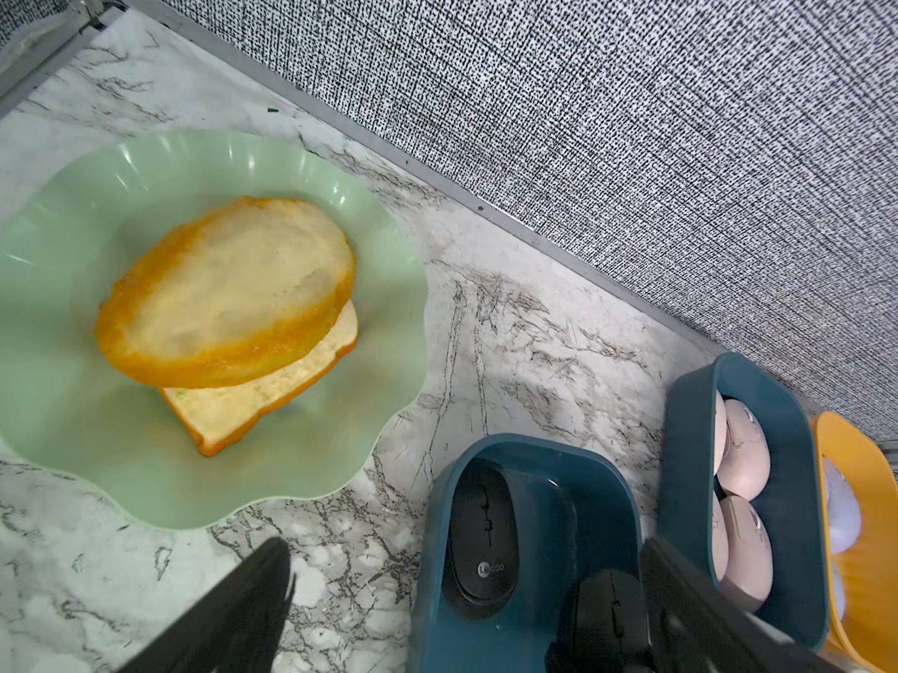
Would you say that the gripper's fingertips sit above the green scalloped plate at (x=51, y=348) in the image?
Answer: No.
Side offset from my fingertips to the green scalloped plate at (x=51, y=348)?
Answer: Should be 204 millimeters left.
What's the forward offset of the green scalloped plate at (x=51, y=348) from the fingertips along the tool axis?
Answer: The green scalloped plate at (x=51, y=348) is 106 millimeters ahead.
